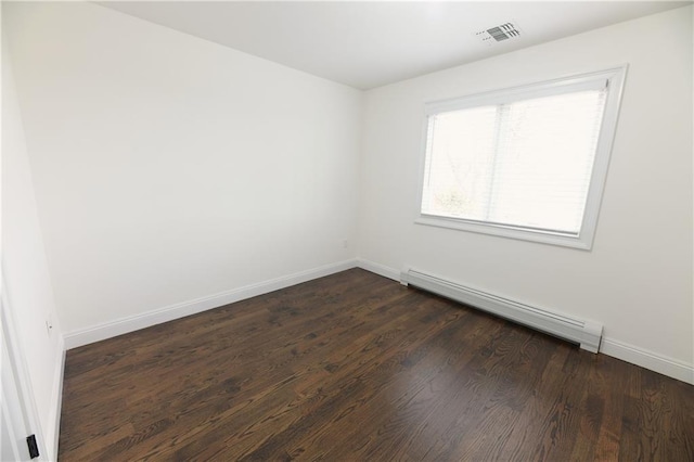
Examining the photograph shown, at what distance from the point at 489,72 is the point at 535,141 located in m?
0.82

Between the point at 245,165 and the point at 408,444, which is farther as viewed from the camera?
the point at 245,165

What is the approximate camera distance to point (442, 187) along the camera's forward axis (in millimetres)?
3389

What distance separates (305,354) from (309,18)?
8.42ft

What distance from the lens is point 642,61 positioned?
2078 mm

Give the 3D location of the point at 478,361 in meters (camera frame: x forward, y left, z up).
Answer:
(2.24, -1.02, -1.02)

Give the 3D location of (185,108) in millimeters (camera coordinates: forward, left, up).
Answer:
(2512, 1400, 1061)

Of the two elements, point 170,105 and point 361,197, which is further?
point 361,197

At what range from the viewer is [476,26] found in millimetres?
2223

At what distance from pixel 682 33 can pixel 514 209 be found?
156 cm

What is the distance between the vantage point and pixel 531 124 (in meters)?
2.65

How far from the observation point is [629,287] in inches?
88.9

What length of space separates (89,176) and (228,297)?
1.57 m

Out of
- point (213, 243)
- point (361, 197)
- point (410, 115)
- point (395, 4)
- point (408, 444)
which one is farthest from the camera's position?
point (361, 197)

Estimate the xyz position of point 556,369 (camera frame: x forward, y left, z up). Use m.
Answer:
(2.17, -1.58, -1.04)

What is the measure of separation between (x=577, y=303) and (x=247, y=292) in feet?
10.4

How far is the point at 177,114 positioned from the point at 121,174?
0.67 metres

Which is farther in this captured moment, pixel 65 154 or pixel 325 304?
pixel 325 304

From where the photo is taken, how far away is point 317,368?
2100mm

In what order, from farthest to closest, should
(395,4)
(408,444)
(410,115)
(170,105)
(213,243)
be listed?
(410,115) > (213,243) > (170,105) > (395,4) > (408,444)

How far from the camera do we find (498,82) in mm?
2771

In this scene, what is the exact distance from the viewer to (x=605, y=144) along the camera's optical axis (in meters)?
2.24

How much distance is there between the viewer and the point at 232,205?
2.95m
